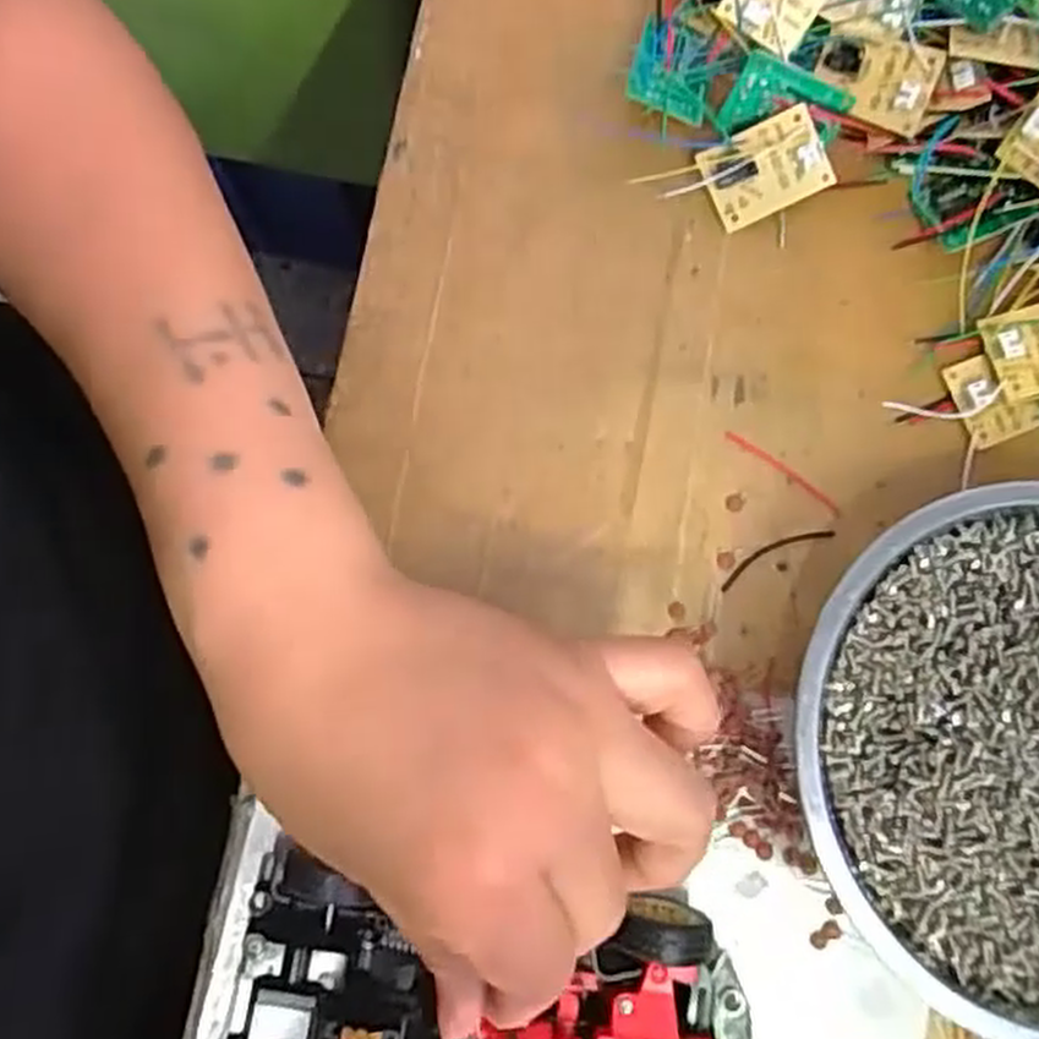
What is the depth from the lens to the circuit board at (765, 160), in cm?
33.2
